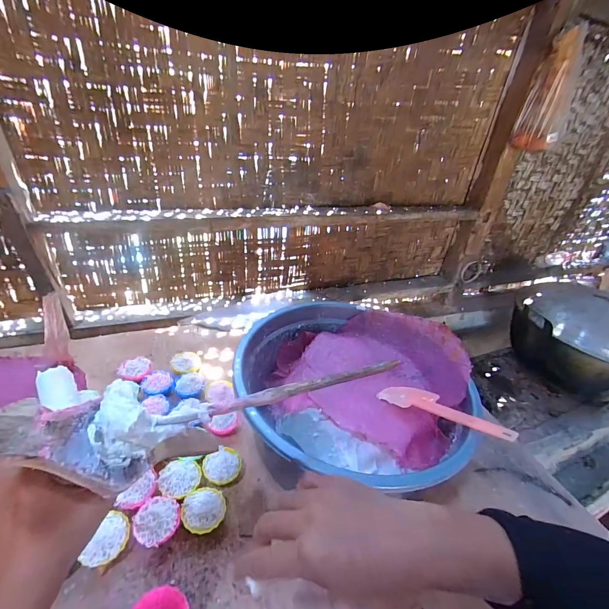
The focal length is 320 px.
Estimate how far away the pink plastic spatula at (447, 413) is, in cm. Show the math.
Edge pixels: (380, 390), (518, 433)
Physical size ~ 24.1 cm
Size in pixels = sqrt((518 - 380)**2 + (433 - 390)**2) = 145 px
Depth = focal length * physical size / size in pixels = 320 * 24.1 / 145 = 53.2 cm
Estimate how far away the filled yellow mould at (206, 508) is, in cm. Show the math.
Edge pixels: (203, 487), (203, 535)
Physical size ~ 7.3 cm
Size in pixels = 535 - 487 = 48 px
Depth = focal length * physical size / size in pixels = 320 * 7.3 / 48 = 48.7 cm
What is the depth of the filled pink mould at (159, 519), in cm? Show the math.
Edge pixels: (155, 496), (155, 548)
Physical size ~ 7.6 cm
Size in pixels = 548 - 496 = 52 px
Depth = focal length * physical size / size in pixels = 320 * 7.6 / 52 = 46.8 cm
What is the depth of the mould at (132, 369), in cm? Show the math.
Edge pixels: (117, 370), (151, 369)
Physical size ~ 7.5 cm
Size in pixels = sqrt((151 - 117)**2 + (370 - 369)**2) = 34 px
Depth = focal length * physical size / size in pixels = 320 * 7.5 / 34 = 70.6 cm
